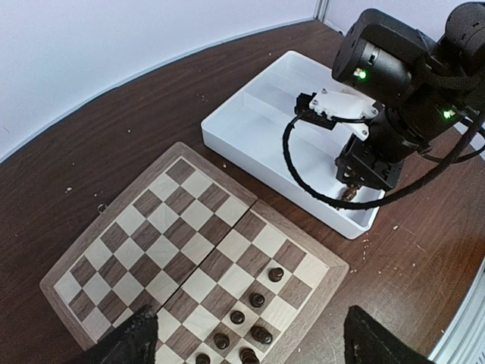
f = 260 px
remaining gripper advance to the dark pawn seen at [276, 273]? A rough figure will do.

15 cm

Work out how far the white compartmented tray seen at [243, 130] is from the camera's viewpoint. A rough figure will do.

40 cm

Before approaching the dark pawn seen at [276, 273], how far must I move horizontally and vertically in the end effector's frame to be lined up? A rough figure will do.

Right by 3 cm, down by 11 cm

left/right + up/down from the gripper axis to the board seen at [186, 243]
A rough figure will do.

Left by 8 cm, down by 9 cm

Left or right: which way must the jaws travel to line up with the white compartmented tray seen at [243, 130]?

Left

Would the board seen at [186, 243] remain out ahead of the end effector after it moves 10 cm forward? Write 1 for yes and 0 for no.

1

